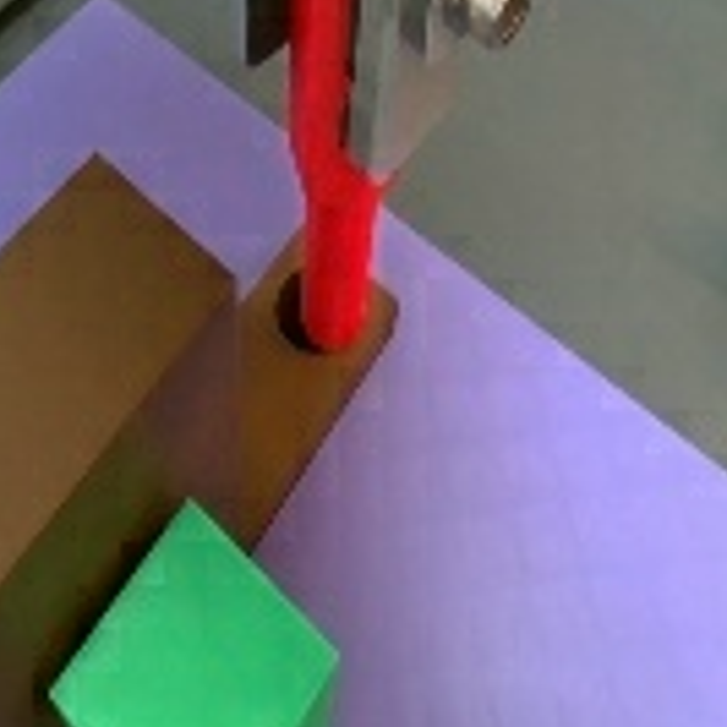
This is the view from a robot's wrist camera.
If you measured from the camera, would the spot at pixel <199, 631> or the spot at pixel <478, 112> be closer? Answer: The spot at pixel <199, 631>.
what depth is the spot at pixel <549, 352> at
I need it in cm. Answer: 22.2 cm.
Depth order question: does the spot at pixel <265, 286> come after the spot at pixel <319, 68> going away from the camera? Answer: Yes.
The spot at pixel <560, 560> to the spot at pixel <199, 631>, how far? I need it in cm. Answer: 9.8 cm.
Let me know whether the spot at pixel <702, 341> is farther from the camera than 20 cm. Answer: Yes.
